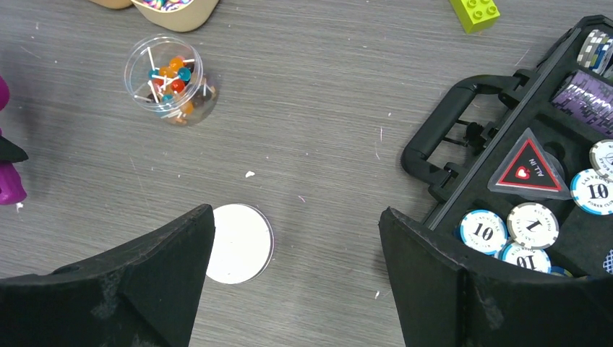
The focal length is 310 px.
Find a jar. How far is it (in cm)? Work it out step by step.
Pixel: (171, 88)
Opposite edges: (151, 111), (192, 46)
Span in the image = √((192 − 151)² + (111 − 46)²) = 77 px
Actual span ≈ 8.4 cm
Distance from the camera = focal length × actual span ÷ span in the image = 310 × 8.4 ÷ 77 = 33.8 cm
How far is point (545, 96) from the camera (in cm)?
28.9
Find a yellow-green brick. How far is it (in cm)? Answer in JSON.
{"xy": [479, 22], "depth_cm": 34.9}
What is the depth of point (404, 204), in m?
0.330
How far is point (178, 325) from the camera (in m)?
0.106
